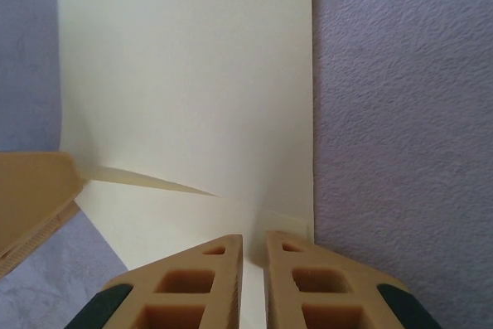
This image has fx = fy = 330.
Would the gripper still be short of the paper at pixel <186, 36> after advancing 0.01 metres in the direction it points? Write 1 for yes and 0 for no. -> 1
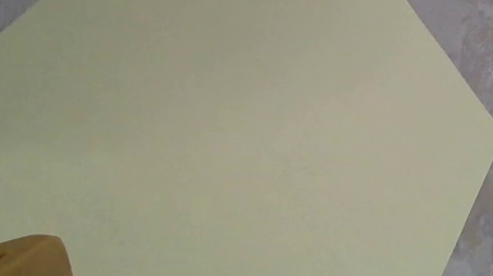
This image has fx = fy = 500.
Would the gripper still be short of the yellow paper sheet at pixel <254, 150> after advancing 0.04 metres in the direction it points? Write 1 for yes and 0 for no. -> 1
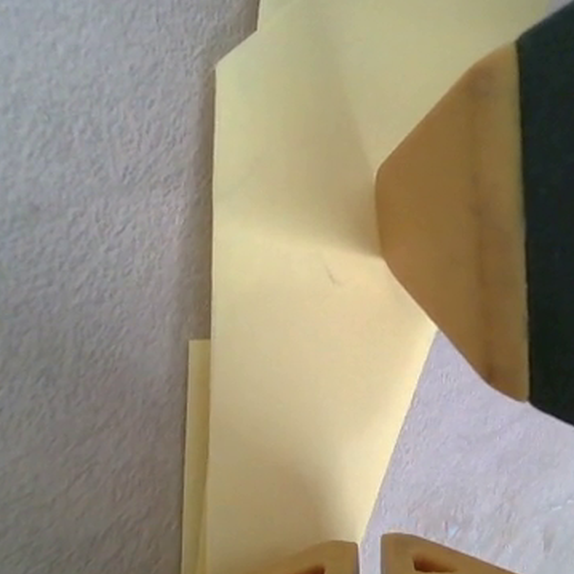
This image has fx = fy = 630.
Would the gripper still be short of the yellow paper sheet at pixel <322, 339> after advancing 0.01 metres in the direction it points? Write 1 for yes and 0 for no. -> 1
